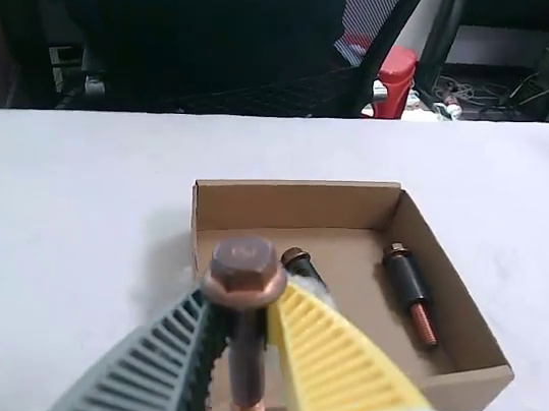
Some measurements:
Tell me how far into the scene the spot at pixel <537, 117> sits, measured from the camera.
176 cm
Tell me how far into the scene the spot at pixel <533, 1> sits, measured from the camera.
166 cm
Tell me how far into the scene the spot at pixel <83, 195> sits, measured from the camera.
35 cm
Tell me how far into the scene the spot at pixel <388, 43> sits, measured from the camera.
67 cm
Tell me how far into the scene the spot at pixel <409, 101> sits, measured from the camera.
174 cm
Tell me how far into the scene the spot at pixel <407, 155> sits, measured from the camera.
46 cm
